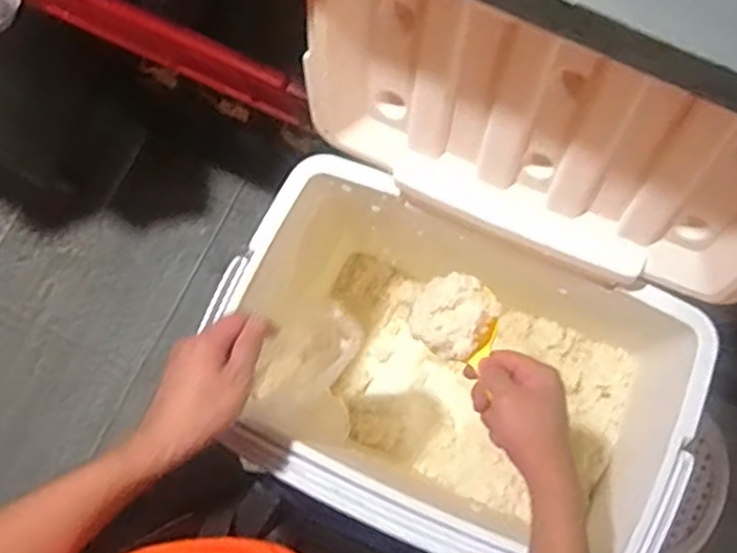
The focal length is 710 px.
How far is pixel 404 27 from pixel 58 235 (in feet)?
4.519

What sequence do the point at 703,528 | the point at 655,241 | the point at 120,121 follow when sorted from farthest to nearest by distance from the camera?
the point at 120,121 > the point at 703,528 > the point at 655,241

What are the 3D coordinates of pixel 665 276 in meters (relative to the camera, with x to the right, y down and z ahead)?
(0.277, 0.000, 0.640)

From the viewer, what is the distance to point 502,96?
0.565 metres

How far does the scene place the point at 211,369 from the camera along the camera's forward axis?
0.578 meters

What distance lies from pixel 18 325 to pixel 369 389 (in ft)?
3.470

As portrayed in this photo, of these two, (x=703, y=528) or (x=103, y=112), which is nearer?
(x=703, y=528)

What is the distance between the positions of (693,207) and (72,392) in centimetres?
145.8

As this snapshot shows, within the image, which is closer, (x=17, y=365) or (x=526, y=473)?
(x=526, y=473)

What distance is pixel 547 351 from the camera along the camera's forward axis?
3.035ft

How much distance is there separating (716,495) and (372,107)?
0.733 metres

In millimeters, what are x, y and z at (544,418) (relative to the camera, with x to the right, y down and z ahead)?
(146, 115, 573)

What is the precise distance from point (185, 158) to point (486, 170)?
1114 millimetres

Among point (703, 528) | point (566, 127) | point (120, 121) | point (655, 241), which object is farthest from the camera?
point (120, 121)

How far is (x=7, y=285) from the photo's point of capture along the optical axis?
1.738m

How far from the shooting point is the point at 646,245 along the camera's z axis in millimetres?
636

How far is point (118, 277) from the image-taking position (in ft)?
5.532

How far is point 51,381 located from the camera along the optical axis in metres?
1.684

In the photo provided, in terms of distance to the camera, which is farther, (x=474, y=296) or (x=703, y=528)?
(x=703, y=528)

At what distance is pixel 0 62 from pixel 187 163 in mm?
479

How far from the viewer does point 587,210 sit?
636 mm

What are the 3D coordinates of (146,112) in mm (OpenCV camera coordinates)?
(-485, -364, 1638)

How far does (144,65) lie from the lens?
154.5cm
